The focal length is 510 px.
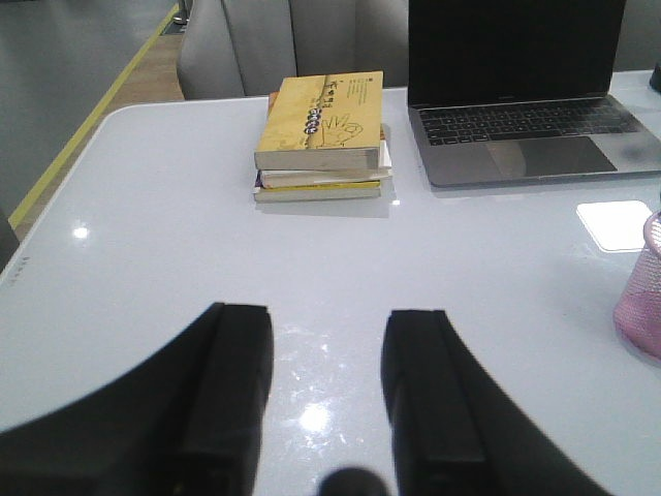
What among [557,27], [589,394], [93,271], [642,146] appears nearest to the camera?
[589,394]

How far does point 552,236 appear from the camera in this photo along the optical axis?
0.536 meters

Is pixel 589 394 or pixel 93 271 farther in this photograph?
pixel 93 271

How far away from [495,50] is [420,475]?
29.52 inches

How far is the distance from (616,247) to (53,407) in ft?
1.763

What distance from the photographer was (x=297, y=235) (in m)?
0.563

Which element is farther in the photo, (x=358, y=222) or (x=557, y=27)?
(x=557, y=27)

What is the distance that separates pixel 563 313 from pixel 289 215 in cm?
30.4

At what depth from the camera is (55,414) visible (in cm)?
7.0

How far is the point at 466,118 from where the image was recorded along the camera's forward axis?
728mm

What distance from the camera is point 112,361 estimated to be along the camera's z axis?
44.4 cm

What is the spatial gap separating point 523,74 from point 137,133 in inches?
22.82

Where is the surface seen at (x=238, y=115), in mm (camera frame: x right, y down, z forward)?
(-147, -173, 800)

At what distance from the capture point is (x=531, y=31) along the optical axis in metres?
0.718

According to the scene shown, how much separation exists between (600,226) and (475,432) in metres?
0.538

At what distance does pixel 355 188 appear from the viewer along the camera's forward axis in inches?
23.59

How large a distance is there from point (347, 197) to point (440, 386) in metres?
0.525

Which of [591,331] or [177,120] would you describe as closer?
[591,331]

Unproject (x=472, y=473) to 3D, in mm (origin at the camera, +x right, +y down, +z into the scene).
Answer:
(19, 34, 69)

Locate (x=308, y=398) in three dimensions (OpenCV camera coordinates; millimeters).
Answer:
(-18, 137, 403)

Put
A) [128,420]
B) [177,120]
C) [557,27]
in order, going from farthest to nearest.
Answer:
[177,120]
[557,27]
[128,420]

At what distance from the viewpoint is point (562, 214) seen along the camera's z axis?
0.562 m

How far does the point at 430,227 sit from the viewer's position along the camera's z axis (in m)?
0.559
